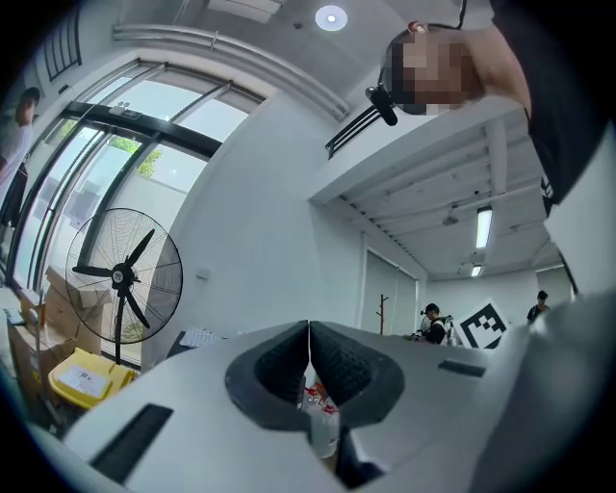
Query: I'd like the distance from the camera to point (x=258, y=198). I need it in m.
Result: Approximately 1.6 m
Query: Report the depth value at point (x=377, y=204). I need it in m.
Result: Approximately 2.2 m
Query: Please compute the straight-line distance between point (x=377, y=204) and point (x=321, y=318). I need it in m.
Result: Approximately 2.0 m
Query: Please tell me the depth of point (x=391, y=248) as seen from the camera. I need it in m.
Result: Approximately 3.2 m
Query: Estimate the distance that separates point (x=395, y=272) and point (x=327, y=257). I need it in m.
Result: Approximately 2.6 m
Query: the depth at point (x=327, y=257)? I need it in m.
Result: Approximately 2.1 m
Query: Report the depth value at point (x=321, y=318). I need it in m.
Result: Approximately 1.9 m
